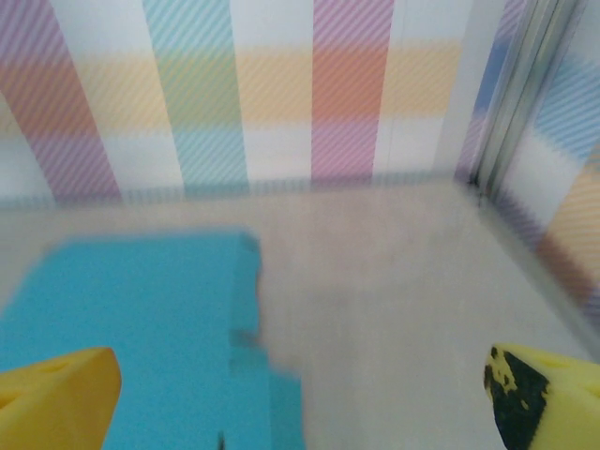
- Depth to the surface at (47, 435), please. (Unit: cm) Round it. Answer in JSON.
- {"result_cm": 7}
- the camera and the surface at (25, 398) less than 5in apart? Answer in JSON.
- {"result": true}
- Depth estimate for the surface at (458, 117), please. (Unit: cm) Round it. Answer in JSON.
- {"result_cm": 49}
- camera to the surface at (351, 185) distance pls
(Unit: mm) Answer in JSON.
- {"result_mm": 492}
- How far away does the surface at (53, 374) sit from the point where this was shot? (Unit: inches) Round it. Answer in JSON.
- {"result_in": 3}
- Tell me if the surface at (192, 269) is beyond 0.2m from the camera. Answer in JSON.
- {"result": true}
